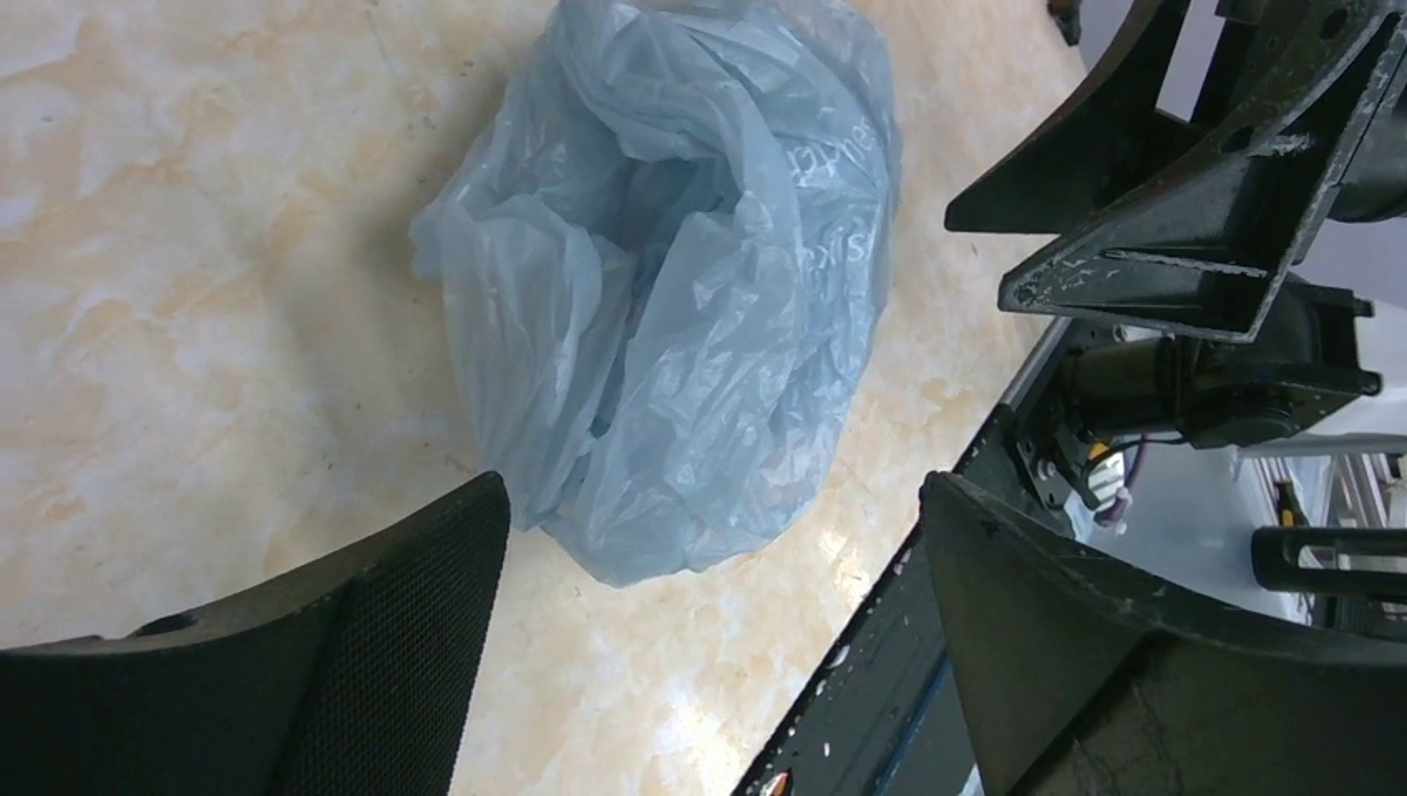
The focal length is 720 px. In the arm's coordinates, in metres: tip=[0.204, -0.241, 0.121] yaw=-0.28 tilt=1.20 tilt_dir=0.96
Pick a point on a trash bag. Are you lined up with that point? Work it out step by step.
Trash bag: pixel (652, 231)
Going straight down, the gripper lands at: (618, 500)
Error right in the picture ≈ 0.007 m
Error up in the picture ≈ 0.073 m
Picture right, in the arm's axes = (cos(yaw), sin(yaw)) = (cos(-0.28), sin(-0.28)) = (0.961, -0.276)
Picture up, in the arm's axes = (-sin(yaw), cos(yaw)) = (0.276, 0.961)
Move = error right × picture right + error up × picture up = 0.007 × (0.961, -0.276) + 0.073 × (0.276, 0.961) = (0.027, 0.068) m
Goal = tip + move = (0.204, -0.241) + (0.027, 0.068) = (0.231, -0.173) m
Length of the move = √(0.027² + 0.068²) = 0.073 m
Lined up (within 0.02 m)? 0.073 ≥ 0.02, so no
